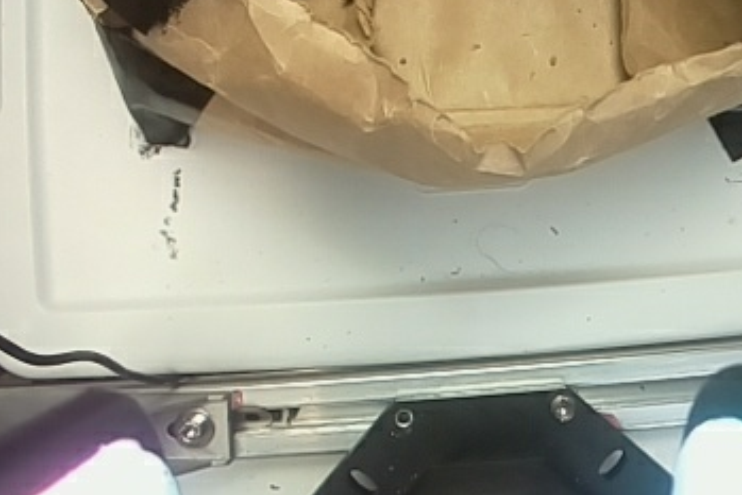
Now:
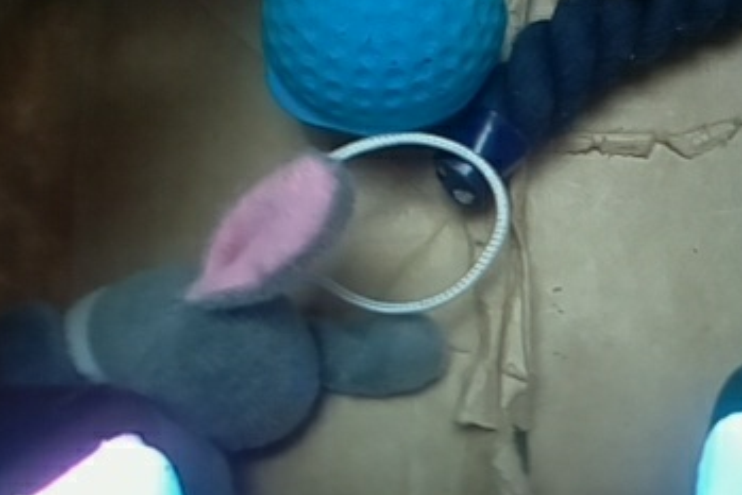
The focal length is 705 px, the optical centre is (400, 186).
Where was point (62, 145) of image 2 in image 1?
out of view
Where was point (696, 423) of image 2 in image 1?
[443, 12]
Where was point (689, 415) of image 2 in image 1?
[440, 9]
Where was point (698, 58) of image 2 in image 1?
out of view
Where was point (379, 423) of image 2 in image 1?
[308, 9]
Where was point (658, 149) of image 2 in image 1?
out of view
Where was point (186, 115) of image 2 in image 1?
out of view
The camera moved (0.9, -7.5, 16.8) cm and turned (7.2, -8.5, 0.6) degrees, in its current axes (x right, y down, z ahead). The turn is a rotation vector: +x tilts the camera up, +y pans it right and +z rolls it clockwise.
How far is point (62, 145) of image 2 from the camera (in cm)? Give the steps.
Same point in image 1: out of view, so can't triangulate
Depth by eye ≈ 14.3 cm
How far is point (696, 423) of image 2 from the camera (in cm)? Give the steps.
Same point in image 1: (443, 12)
Lens distortion: small
With the camera's turn undone = (443, 12) rotated by (-7.2, 8.5, -0.6) degrees = (546, 100)
Disparity in y = 100 - 423 = -323 px
Pixels from centre = 100 - 186 = -86 px
Depth = (focal length × move down - pixels from centre × move ahead) / disparity = (705 × (-7.5) - (-86) × 16.8) / (-323) = (-5287.5 - (-1444.8)) / (-323) = -3842.7 / (-323) = 11.9 cm
